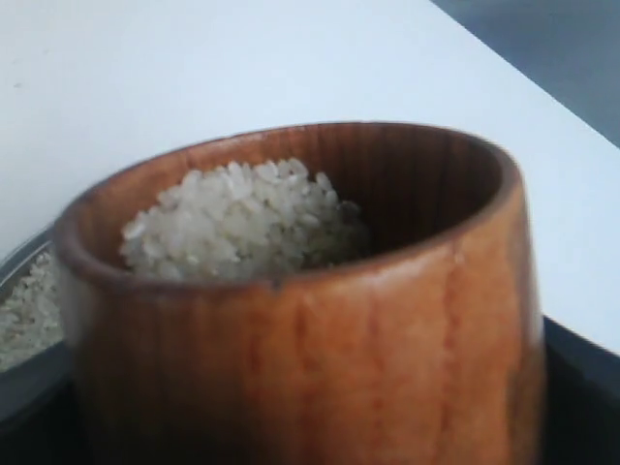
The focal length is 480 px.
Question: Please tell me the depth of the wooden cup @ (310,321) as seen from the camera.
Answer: approximately 0.056 meters

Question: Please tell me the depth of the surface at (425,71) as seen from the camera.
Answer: approximately 0.326 meters

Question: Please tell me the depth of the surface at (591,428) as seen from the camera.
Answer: approximately 0.072 meters

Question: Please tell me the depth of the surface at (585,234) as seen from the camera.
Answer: approximately 0.284 meters

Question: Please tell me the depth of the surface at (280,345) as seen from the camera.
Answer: approximately 0.056 meters

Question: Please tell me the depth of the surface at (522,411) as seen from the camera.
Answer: approximately 0.073 meters

